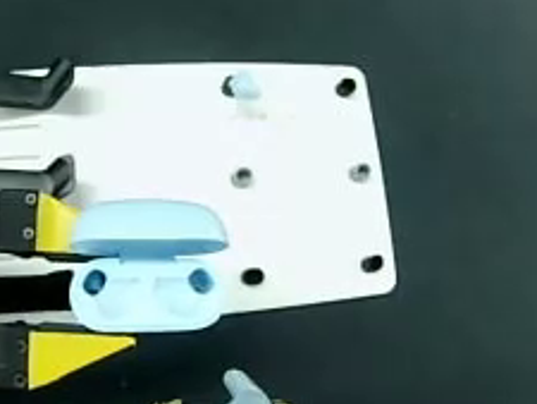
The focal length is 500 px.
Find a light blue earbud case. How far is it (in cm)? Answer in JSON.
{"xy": [149, 300], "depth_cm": 15.3}
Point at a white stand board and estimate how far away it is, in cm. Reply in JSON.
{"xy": [289, 168], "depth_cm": 31.7}
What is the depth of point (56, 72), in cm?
26.9
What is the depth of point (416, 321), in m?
0.326
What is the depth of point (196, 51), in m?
0.327
